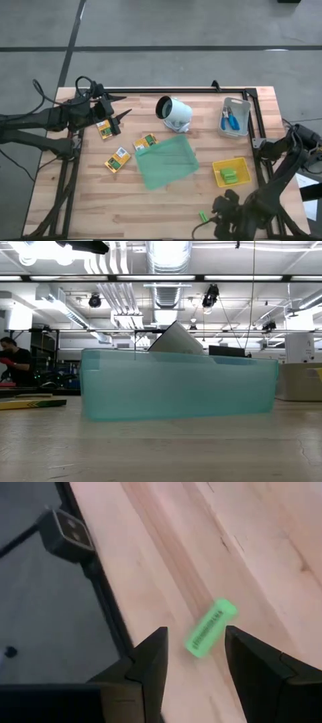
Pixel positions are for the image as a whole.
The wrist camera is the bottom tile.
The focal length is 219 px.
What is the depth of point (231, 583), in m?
0.212
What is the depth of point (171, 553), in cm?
23.6
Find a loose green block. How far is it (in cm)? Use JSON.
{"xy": [209, 627], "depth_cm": 20.2}
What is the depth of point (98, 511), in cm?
27.5
